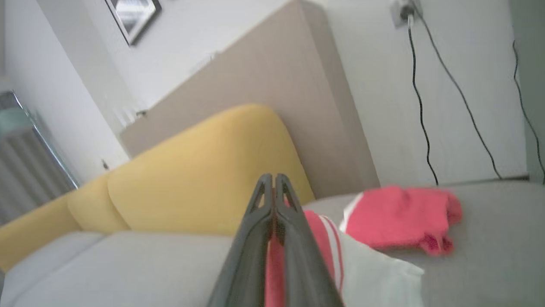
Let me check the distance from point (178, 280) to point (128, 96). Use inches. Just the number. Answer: 62.8
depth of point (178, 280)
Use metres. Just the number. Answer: 0.496
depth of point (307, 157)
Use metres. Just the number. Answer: 0.809
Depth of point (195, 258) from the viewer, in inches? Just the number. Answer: 22.2
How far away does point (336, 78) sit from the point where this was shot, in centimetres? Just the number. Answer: 73.4
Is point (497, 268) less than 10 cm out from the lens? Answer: nope
